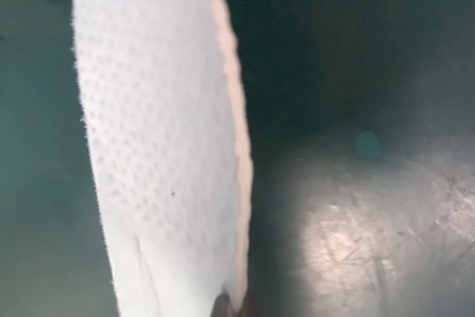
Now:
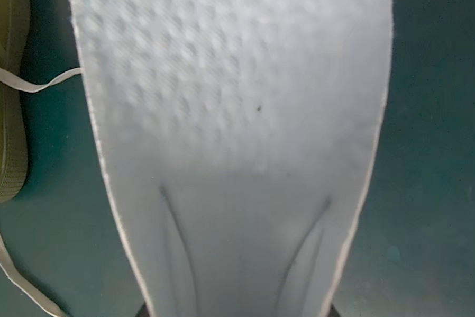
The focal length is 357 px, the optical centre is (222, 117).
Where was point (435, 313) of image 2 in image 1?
[464, 221]
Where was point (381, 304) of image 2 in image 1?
[366, 232]
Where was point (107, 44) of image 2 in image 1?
moved
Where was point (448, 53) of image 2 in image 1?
out of view
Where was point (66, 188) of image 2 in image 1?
out of view
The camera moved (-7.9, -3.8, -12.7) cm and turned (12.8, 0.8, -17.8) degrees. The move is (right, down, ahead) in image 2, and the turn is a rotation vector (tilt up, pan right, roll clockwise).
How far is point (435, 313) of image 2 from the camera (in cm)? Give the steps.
In image 1: (464, 221)
Lens distortion: small, but non-square pixels can throw off triangulation
Estimated depth ≈ 24.3 cm
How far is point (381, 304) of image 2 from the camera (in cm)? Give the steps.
In image 1: (366, 232)
Lens distortion: small, but non-square pixels can throw off triangulation
Estimated depth ≈ 25.4 cm
